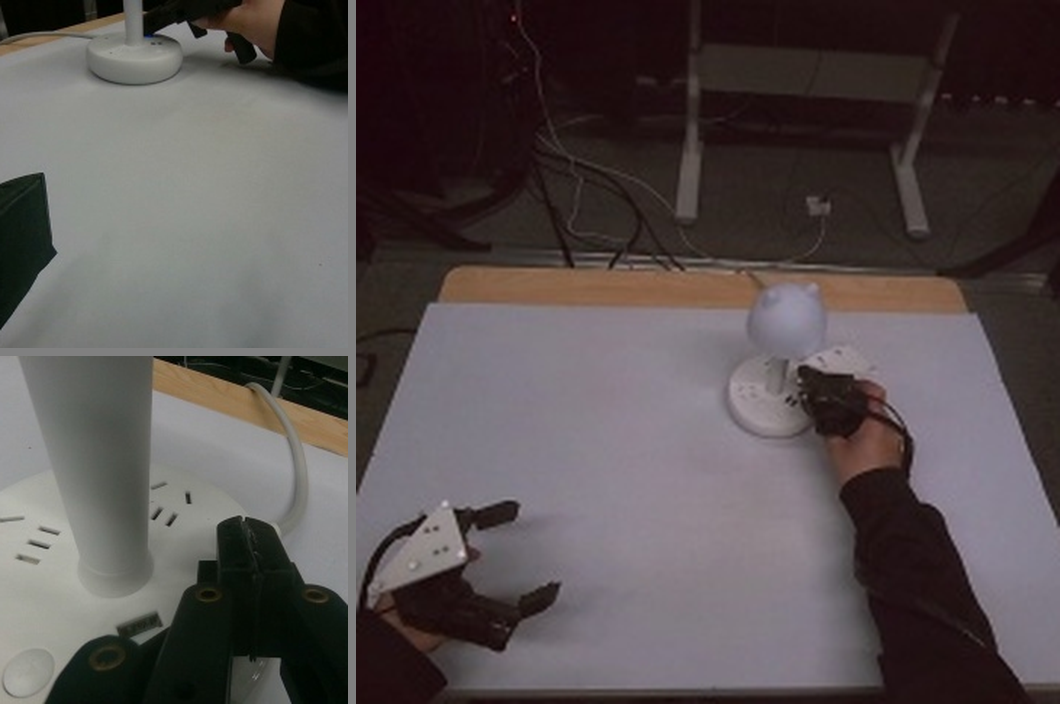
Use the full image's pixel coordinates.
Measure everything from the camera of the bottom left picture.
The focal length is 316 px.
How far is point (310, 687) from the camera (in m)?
0.063
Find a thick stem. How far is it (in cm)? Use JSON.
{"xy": [100, 465], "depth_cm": 6.4}
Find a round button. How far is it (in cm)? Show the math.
Pixel: (29, 672)
Opposite edges: (3, 673), (52, 673)
Span in pixels = 52 − 3 = 49 px
Real span ≈ 1.2 cm
Depth = focal length × real span ÷ span in pixels = 316 × 1.2 ÷ 49 = 7.7 cm
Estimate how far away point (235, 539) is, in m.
0.089
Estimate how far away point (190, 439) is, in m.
0.211
